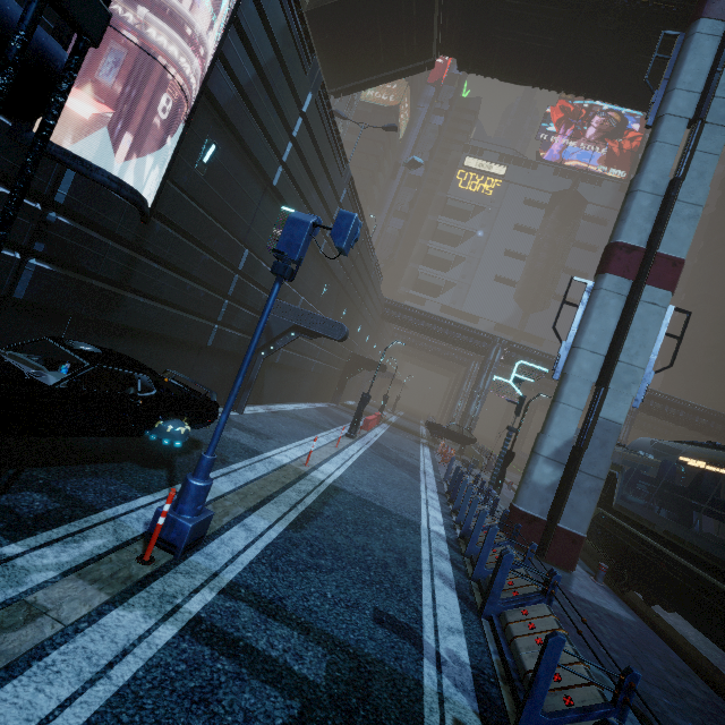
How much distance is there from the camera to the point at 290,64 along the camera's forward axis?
11086 millimetres

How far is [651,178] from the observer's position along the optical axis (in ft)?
37.9

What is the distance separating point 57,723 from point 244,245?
12.4m

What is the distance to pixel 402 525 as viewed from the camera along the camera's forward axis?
31.4 ft

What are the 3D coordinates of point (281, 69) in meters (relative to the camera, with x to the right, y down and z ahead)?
(-2.41, -8.72, 10.80)

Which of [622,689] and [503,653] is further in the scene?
[503,653]

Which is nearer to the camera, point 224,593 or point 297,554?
point 224,593

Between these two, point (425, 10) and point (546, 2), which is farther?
point (425, 10)

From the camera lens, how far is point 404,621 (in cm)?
559

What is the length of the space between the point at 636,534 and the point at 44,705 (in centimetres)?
1381

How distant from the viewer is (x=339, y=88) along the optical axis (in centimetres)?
2006

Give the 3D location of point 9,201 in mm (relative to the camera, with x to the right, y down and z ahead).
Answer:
(-2107, -964, 2164)

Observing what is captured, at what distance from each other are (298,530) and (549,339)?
7895 cm

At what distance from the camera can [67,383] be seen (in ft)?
16.9

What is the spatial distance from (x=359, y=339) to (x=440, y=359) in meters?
35.5

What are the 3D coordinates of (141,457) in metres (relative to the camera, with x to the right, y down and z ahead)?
(-4.67, 1.99, 7.64)

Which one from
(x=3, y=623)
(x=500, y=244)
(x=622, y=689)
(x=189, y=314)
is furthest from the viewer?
(x=500, y=244)

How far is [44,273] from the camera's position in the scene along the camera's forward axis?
6.73 metres

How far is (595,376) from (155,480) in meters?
12.1

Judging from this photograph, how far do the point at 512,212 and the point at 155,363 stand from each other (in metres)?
84.6

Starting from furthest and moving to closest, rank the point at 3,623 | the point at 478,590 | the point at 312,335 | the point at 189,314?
the point at 312,335, the point at 189,314, the point at 478,590, the point at 3,623

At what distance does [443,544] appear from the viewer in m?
9.34

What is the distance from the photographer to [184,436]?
268 inches
